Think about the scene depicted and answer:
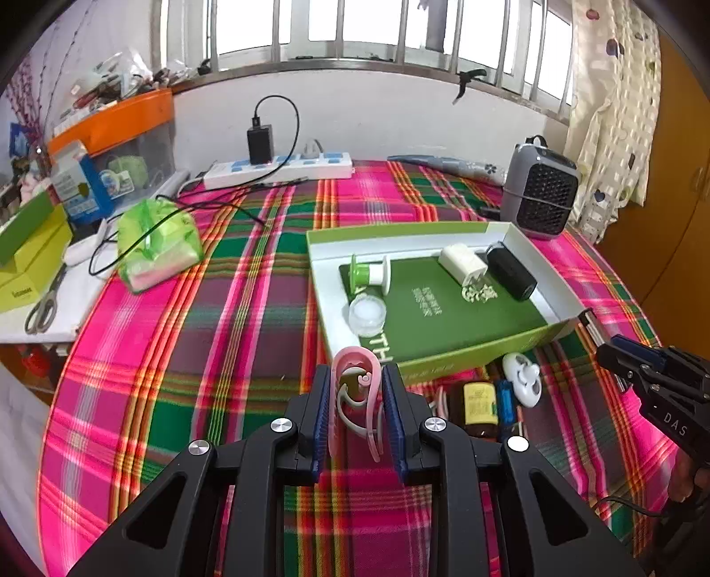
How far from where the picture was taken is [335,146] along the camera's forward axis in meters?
0.565

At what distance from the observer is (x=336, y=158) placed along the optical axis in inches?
16.52

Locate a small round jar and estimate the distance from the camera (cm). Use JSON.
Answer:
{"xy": [366, 315], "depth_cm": 19.6}

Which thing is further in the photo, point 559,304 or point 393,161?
point 393,161

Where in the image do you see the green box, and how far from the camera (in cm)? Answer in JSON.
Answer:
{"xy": [444, 369], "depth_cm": 17.1}

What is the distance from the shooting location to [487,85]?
0.470 metres

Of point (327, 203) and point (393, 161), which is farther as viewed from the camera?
point (393, 161)

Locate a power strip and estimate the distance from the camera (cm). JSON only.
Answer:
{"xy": [284, 169], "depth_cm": 39.1}

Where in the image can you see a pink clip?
[357, 373]

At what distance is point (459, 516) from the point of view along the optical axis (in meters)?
0.041

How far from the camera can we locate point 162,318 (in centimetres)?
20.7

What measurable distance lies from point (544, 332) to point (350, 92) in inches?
23.23

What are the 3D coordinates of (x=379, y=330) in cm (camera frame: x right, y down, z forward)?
(1.9, 2.1, 20.4)

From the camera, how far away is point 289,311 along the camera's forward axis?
220 millimetres

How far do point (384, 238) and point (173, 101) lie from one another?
589 millimetres

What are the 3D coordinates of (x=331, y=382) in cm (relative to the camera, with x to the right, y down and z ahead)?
(-0.9, 3.3, 10.8)

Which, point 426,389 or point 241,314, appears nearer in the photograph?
point 426,389

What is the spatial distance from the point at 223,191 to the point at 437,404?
1.388ft

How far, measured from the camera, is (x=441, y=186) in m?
0.428

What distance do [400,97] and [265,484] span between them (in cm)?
68.6

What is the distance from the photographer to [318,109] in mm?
494
